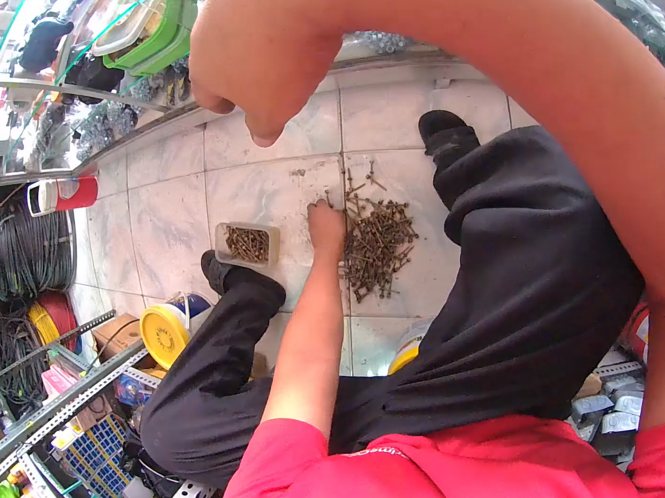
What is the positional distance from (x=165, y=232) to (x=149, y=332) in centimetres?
32.6

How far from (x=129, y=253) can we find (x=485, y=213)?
115.0 centimetres

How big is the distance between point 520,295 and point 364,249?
501 mm

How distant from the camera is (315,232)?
0.59 metres

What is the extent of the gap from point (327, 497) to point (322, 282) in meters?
0.34

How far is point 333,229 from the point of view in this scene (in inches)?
22.39

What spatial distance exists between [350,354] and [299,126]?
601 mm

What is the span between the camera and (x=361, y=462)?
0.21m

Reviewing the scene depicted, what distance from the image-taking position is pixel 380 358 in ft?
2.38

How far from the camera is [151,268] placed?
0.89 meters

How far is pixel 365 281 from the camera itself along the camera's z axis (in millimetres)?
688

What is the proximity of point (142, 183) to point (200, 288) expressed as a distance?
43.3 cm

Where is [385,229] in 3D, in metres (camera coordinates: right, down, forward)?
(0.119, -0.043, 0.642)

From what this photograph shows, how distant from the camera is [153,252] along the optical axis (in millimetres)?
876

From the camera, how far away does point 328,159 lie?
66.2cm

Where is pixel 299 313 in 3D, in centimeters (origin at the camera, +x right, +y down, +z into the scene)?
(-4.9, 9.6, 42.6)

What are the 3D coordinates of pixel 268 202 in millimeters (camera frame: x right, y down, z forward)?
(-165, -119, 726)

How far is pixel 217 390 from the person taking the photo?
392mm
